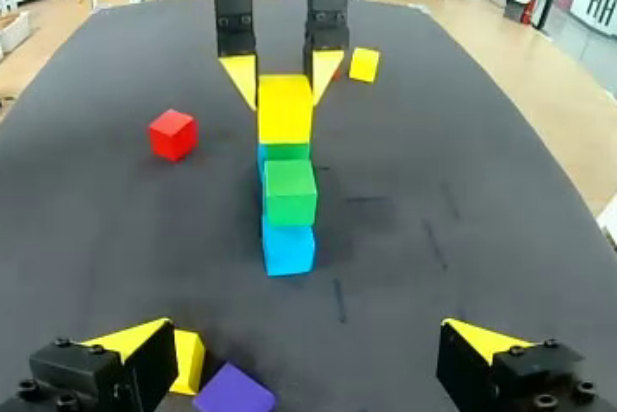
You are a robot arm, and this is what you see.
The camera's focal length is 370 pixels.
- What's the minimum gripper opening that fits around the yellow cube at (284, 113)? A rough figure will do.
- 0.03m
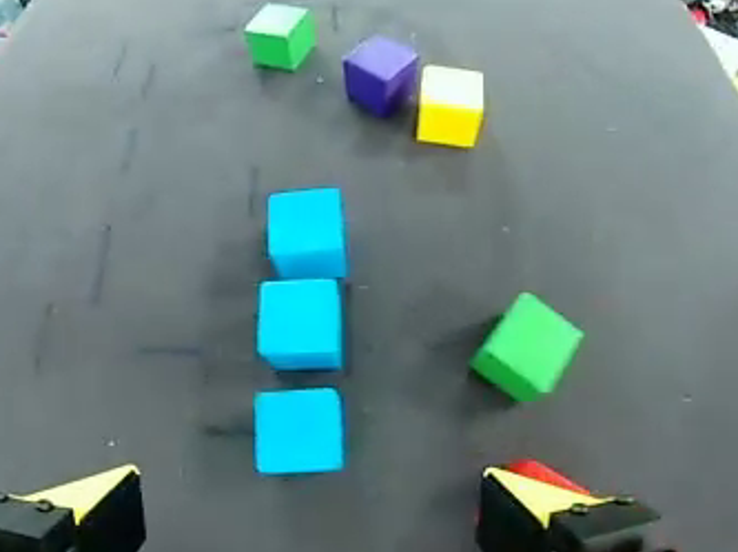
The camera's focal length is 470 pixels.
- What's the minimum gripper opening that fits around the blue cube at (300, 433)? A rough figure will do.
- 0.03m
